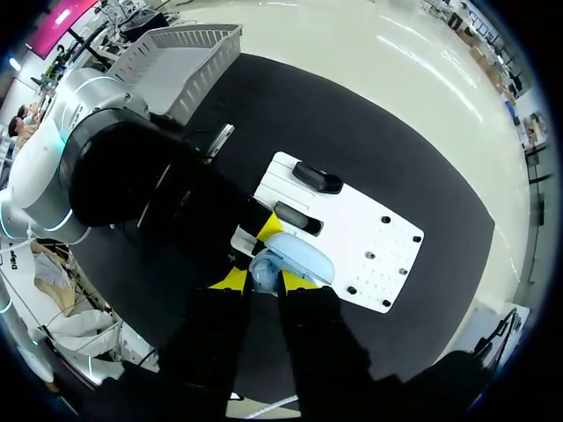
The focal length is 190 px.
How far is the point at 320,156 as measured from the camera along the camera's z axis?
26.8 centimetres

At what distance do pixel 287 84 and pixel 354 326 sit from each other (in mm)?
438

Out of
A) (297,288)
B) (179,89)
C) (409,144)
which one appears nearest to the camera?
(297,288)

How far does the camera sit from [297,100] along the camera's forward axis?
0.279 m

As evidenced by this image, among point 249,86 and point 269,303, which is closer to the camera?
point 269,303

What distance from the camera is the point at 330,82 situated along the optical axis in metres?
0.280

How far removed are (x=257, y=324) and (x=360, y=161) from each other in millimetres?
307

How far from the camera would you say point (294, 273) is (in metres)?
0.103

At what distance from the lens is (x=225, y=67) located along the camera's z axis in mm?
287

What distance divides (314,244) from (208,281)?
17.2 cm

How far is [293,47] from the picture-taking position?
295 mm

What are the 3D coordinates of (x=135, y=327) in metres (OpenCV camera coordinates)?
(-0.306, 0.276, 0.264)

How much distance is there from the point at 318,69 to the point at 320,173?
232 millimetres

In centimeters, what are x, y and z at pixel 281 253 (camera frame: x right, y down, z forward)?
(0.6, 2.7, 10.0)

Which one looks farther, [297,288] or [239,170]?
[239,170]

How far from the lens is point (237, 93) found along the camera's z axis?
0.287m

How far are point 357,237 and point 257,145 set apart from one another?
205 millimetres

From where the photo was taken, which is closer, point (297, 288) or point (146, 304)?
point (297, 288)

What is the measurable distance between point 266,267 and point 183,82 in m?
0.282

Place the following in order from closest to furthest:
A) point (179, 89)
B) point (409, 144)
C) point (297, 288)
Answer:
point (297, 288) → point (179, 89) → point (409, 144)

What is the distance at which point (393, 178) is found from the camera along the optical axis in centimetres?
25.9

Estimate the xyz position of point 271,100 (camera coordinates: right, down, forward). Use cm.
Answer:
(0.1, -17.8, 28.2)

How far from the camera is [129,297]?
10.61 inches
